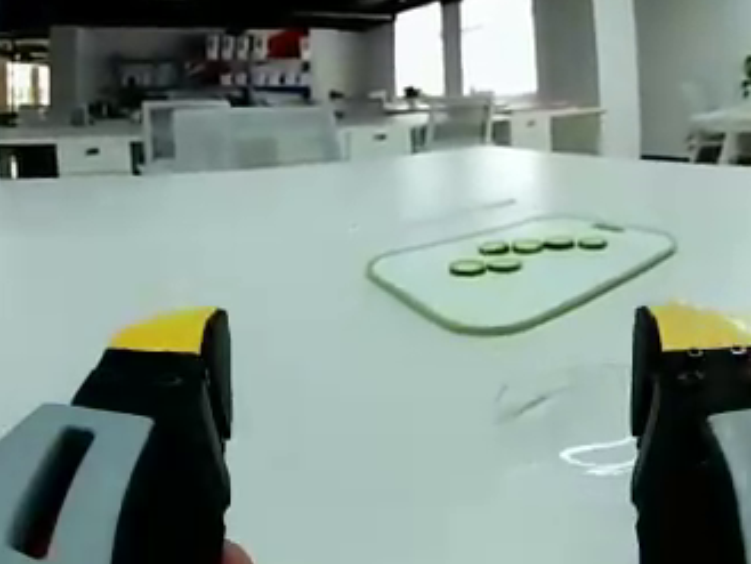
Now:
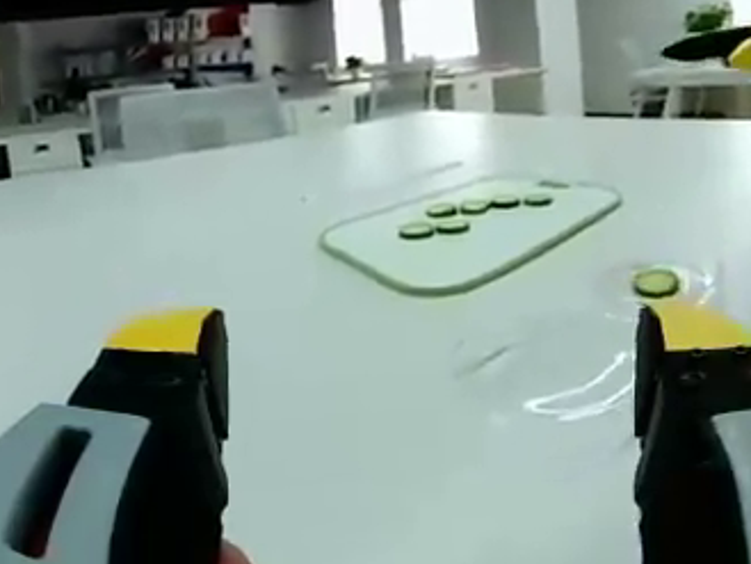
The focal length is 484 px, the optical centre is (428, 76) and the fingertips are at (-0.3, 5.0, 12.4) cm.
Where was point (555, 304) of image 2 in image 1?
[603, 352]
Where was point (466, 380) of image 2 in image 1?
[506, 425]
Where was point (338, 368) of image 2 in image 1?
[374, 402]
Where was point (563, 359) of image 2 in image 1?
[605, 410]
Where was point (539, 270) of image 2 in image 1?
[589, 315]
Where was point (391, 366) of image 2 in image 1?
[429, 404]
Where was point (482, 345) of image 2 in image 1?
[525, 391]
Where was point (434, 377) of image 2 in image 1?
[472, 420]
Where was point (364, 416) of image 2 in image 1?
[395, 453]
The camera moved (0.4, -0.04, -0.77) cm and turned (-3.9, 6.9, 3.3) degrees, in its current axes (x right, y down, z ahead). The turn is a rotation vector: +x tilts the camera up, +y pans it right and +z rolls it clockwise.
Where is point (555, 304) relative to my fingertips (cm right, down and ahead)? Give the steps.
Match in image 1: (603, 352)
Lens distortion: too large to triangulate
Depth by eye ≈ 29.2 cm
Right of the camera ≈ 8.6 cm
Down from the camera ≈ 15.3 cm
Offset = (right, down, depth) − fingertips = (8.6, 15.3, 29.2) − (-0.3, 5.0, 12.4) = (8.9, 10.3, 16.8) cm
Between the fingers? no
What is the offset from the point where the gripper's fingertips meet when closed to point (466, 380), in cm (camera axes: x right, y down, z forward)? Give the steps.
Match in image 1: (506, 425)
Lens distortion: too large to triangulate
Depth by eye ≈ 22.2 cm
Right of the camera ≈ 2.1 cm
Down from the camera ≈ 16.2 cm
Offset = (right, down, depth) − fingertips = (2.1, 16.2, 22.2) − (-0.3, 5.0, 12.4) = (2.4, 11.2, 9.8) cm
Between the fingers? no
